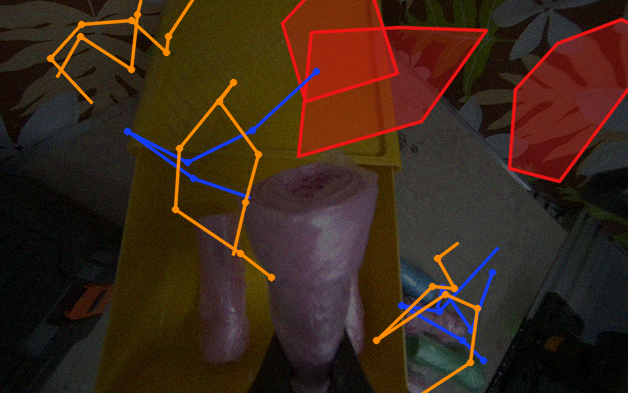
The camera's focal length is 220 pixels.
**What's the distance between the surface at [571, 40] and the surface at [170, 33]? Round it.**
57 cm

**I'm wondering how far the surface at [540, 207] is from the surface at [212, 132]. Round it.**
63 cm

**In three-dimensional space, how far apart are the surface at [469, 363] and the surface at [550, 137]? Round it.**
44 cm

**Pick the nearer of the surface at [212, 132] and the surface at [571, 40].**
The surface at [212, 132]

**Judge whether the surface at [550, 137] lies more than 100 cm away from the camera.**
No

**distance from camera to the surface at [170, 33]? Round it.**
16 cm

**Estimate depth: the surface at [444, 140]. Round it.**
46 cm

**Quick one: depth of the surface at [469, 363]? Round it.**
32 cm

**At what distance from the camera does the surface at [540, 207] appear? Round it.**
46 cm

